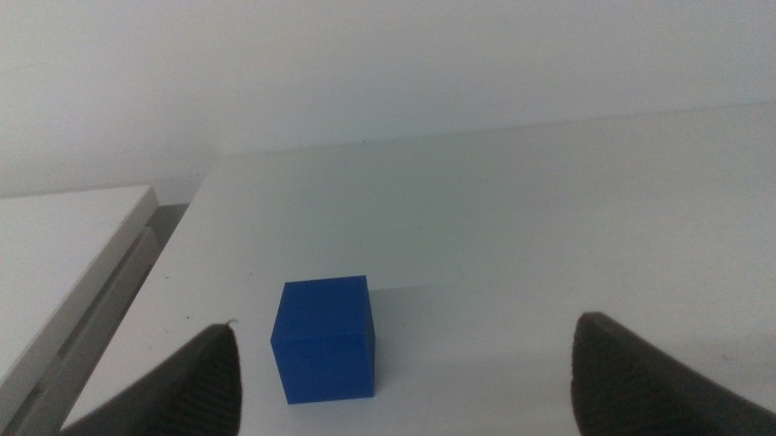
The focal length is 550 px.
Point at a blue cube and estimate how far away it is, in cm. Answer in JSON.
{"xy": [324, 337], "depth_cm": 28.6}
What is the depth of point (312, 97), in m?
0.595
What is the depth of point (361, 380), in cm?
30.6
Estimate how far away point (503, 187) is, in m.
0.509
